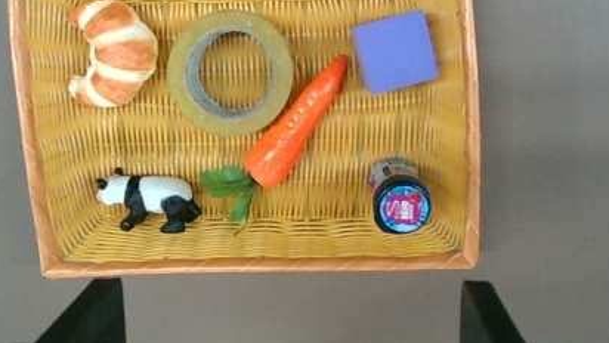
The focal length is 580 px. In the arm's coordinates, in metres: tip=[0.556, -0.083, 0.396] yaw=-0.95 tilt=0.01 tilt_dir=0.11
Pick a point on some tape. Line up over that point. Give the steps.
Tape: at (216, 120)
Spot straight below the gripper: (315, 131)
Offset right in the image ≈ -0.087 m
Offset up in the image ≈ 0.018 m
Image right, in the arm's axes = (cos(yaw), sin(yaw)) = (cos(-0.95), sin(-0.95)) = (0.582, -0.813)
Image up, in the arm's axes = (-sin(yaw), cos(yaw)) = (0.813, 0.582)
Move = offset right * image right + offset up * image up = -0.087 * (0.582, -0.813) + 0.018 * (0.813, 0.582) = (-0.036, 0.081) m
Goal = tip + move = (0.556, -0.083) + (-0.036, 0.081) = (0.520, -0.002) m
Distance to move = sqrt((-0.036)^2 + 0.081^2) = 0.089 m
Lined up before the move (within 0.02 m)? 0.089 >= 0.02, so no
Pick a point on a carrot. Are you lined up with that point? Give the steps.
Carrot: at (275, 151)
Spot straight below the gripper: (315, 131)
Offset right in the image ≈ -0.037 m
Offset up in the image ≈ -0.013 m
Image right, in the arm's axes = (cos(yaw), sin(yaw)) = (cos(-0.95), sin(-0.95)) = (0.582, -0.813)
Image up, in the arm's axes = (-sin(yaw), cos(yaw)) = (0.813, 0.582)
Move = offset right * image right + offset up * image up = -0.037 * (0.582, -0.813) + (-0.013) * (0.813, 0.582) = (-0.032, 0.023) m
Goal = tip + move = (0.556, -0.083) + (-0.032, 0.023) = (0.524, -0.060) m
Distance to move = sqrt((-0.032)^2 + 0.023^2) = 0.039 m
Lined up (within 0.02 m)? 0.039 >= 0.02, so no
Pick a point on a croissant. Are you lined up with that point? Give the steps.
Croissant: at (118, 36)
Spot straight below the gripper: (315, 131)
Offset right in the image ≈ -0.170 m
Offset up in the image ≈ 0.094 m
Image right, in the arm's axes = (cos(yaw), sin(yaw)) = (cos(-0.95), sin(-0.95)) = (0.582, -0.813)
Image up, in the arm's axes = (-sin(yaw), cos(yaw)) = (0.813, 0.582)
Move = offset right * image right + offset up * image up = -0.170 * (0.582, -0.813) + 0.094 * (0.813, 0.582) = (-0.023, 0.193) m
Goal = tip + move = (0.556, -0.083) + (-0.023, 0.193) = (0.533, 0.110) m
Distance to move = sqrt((-0.023)^2 + 0.193^2) = 0.194 m
Lined up (within 0.02 m)? 0.194 >= 0.02, so no
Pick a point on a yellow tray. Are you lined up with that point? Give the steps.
Yellow tray: at (312, 223)
Spot straight below the gripper: (315, 131)
Offset right in the image ≈ -0.005 m
Offset up in the image ≈ -0.091 m
Image right, in the arm's axes = (cos(yaw), sin(yaw)) = (cos(-0.95), sin(-0.95)) = (0.582, -0.813)
Image up, in the arm's axes = (-sin(yaw), cos(yaw)) = (0.813, 0.582)
Move = offset right * image right + offset up * image up = -0.005 * (0.582, -0.813) + (-0.091) * (0.813, 0.582) = (-0.077, -0.049) m
Goal = tip + move = (0.556, -0.083) + (-0.077, -0.049) = (0.479, -0.132) m
Distance to move = sqrt((-0.077)^2 + (-0.049)^2) = 0.091 m
Lined up (within 0.02 m)? 0.091 >= 0.02, so no
